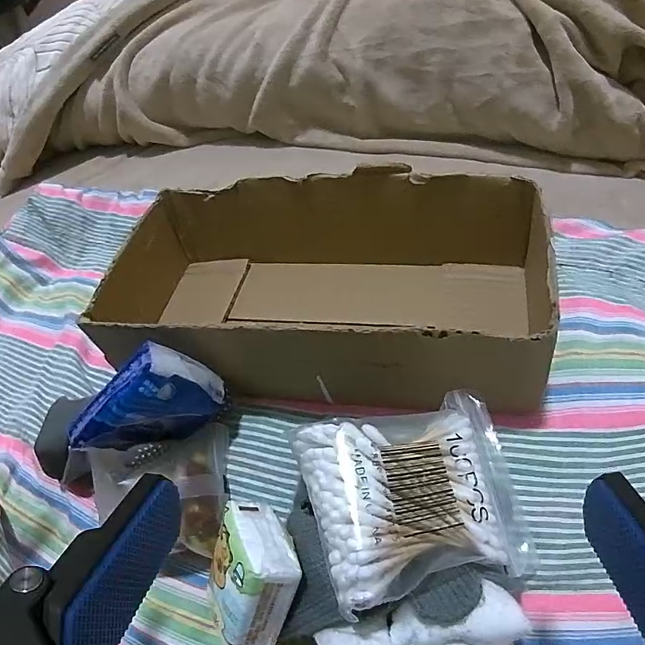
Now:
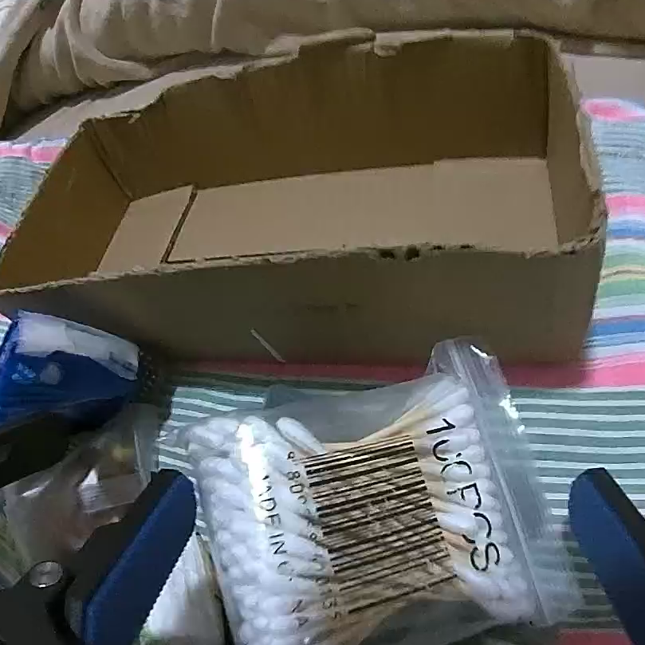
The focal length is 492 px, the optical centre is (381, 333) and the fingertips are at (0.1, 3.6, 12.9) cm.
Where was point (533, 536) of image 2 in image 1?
[507, 521]
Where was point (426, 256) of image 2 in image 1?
[450, 336]
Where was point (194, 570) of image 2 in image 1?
[276, 534]
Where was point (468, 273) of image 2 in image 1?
[471, 349]
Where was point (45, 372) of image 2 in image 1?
[162, 389]
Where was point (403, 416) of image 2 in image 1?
[430, 432]
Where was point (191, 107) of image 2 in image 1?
[260, 197]
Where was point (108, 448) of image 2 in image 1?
[189, 454]
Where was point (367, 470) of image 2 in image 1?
[413, 457]
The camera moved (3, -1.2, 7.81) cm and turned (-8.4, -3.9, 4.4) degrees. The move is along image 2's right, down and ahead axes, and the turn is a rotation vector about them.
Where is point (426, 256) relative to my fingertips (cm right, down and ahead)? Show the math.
In image 1: (450, 336)
Lens distortion: small
Without the rotation = (450, 336) rotated by (8.4, 3.9, -4.4) degrees = (483, 256)
Disparity in x = 483 - 426 = 57 px
Pixels from centre = 483 - 381 = 102 px
Depth = (focal length × move right - pixels from centre × move ahead) / disparity = (492 × 3 - 102 × 7.81) / 57 = (1476 - 796.62) / 57 = 679.38 / 57 = 11.9 cm
Right of the camera = (x - centre x) × depth / focal length = (426 - 381) × 11.9 / 492 = 1.1 cm
Down from the camera = (y - centre y) × depth / focal length = (256 - 333) × 11.9 / 492 = -1.9 cm
From the fingertips = (right, down, depth) - fingertips = (1.1, -1.9, 11.9) - (0.1, 3.6, 12.9) = (1.0, -5.5, -1.0) cm
Between the fingers? no
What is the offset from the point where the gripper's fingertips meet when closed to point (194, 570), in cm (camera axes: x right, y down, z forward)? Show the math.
In image 1: (276, 534)
Lens distortion: too large to triangulate
Depth by eye ≈ 12.4 cm
Right of the camera ≈ -5.5 cm
Down from the camera ≈ 6.9 cm
From the fingertips = (right, down, depth) - fingertips = (-5.5, 6.9, 12.4) - (0.1, 3.6, 12.9) = (-5.6, 3.3, -0.5) cm
Between the fingers? no
